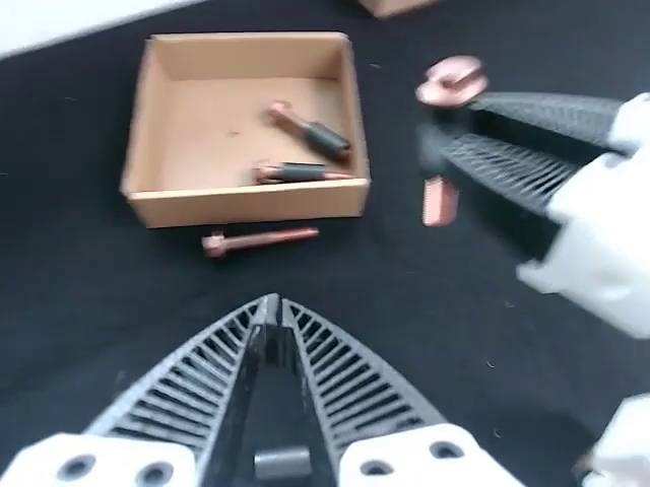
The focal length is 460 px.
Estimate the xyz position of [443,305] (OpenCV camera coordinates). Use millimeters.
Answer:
(85, 47, 308)

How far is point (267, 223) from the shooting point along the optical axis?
33.5 cm

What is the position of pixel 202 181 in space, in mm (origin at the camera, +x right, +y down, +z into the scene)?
(-86, -42, 349)

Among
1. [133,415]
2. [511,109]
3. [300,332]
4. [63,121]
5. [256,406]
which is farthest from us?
[63,121]

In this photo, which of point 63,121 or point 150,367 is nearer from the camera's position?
point 150,367

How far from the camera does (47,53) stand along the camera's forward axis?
41.6cm

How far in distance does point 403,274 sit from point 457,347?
5.9cm

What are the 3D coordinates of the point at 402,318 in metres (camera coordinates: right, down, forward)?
(0.057, 0.054, 0.303)

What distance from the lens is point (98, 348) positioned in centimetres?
28.6

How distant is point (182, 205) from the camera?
1.001 feet

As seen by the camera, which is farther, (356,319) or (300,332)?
(356,319)

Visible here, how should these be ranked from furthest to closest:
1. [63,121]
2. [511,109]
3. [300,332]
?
[63,121] → [511,109] → [300,332]

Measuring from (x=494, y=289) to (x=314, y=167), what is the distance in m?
0.151

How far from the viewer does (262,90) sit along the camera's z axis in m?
0.390

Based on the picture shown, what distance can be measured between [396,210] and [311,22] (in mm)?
225

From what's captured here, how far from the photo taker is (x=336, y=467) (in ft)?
0.245

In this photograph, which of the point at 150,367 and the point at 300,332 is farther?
the point at 150,367

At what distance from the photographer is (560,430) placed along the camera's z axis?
27.0 cm

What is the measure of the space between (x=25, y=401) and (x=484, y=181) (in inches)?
10.91

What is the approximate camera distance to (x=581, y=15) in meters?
0.474

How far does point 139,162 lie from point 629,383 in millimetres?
345

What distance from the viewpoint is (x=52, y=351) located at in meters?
0.285

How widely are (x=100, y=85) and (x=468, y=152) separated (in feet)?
1.140
